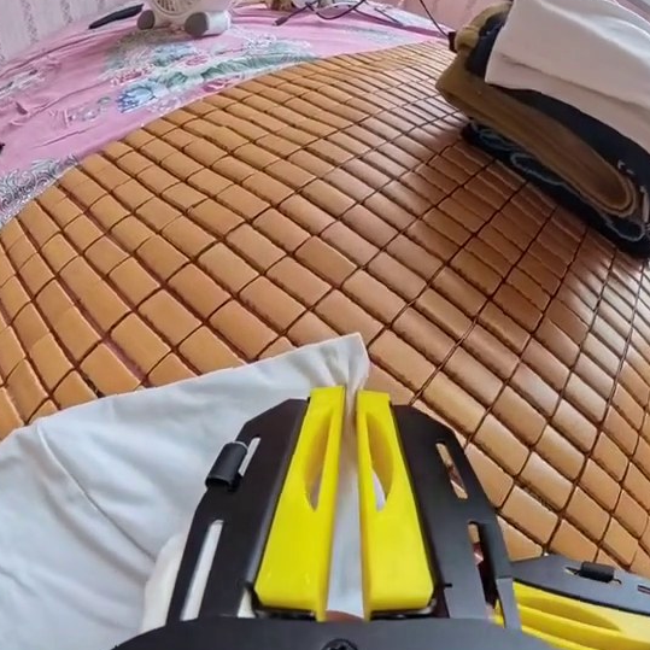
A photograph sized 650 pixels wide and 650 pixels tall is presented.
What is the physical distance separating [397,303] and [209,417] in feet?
0.379

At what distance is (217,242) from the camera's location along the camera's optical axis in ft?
0.659

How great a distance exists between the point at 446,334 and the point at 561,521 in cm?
12.3

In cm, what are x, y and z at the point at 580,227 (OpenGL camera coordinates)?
(22.7, 9.9, -25.2)

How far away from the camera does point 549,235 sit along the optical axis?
23.7cm

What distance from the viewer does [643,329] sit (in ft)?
0.669

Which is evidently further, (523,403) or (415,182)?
(415,182)

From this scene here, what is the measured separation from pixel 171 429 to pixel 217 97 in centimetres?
32.1

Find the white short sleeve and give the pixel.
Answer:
(35, 546)

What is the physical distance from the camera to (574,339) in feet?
0.623

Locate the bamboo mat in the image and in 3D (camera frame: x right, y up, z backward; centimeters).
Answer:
(312,209), at (-0.9, 7.6, -22.0)

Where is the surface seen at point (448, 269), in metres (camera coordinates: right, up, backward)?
(0.076, 0.037, -0.205)

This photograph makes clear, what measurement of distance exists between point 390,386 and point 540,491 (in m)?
0.100

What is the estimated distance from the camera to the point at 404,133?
0.929 ft

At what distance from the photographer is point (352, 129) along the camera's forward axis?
27.7 centimetres

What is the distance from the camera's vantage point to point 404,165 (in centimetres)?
25.5

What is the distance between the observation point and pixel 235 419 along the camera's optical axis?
0.475ft

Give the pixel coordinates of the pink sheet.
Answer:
(71, 82)
